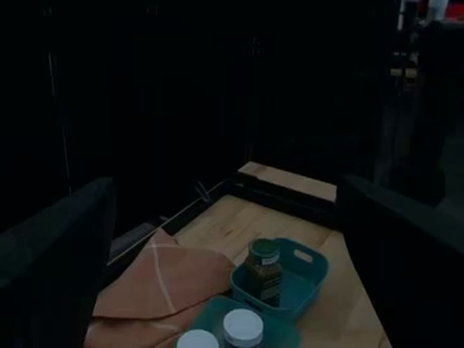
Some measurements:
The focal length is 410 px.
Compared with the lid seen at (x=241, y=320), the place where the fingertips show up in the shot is higher.
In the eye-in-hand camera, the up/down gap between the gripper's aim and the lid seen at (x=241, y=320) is 31.3 centimeters down.
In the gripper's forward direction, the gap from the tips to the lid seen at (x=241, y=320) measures 26.3 centimeters.
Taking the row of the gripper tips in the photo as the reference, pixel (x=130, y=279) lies below it.
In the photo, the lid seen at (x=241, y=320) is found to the right of the gripper.
